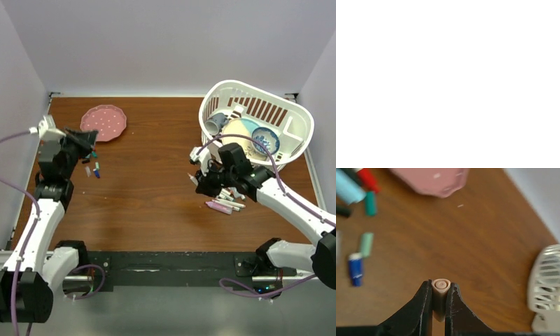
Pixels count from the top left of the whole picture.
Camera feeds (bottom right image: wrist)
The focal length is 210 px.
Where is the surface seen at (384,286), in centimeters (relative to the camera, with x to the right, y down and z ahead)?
(-8.6, 4.7, 27.8)

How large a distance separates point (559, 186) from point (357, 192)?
558 millimetres

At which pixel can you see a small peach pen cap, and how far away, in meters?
(440, 292), 0.128 meters

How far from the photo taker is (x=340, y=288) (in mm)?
240

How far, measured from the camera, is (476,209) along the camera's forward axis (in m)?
0.438

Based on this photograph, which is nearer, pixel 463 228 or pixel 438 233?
pixel 438 233

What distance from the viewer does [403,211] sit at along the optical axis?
0.313 metres

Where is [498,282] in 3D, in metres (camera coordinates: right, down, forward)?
(0.114, 0.068, 0.462)

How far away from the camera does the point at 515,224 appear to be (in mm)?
549

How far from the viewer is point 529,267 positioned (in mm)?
576

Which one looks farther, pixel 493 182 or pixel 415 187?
pixel 493 182

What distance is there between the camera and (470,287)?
0.397 m

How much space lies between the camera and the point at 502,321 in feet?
1.494

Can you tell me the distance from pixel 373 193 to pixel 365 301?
0.141 meters

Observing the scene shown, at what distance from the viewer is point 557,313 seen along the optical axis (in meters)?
0.466

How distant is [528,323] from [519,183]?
1.291ft

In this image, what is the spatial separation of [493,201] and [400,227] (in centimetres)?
27.0

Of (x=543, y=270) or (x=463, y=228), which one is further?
(x=543, y=270)
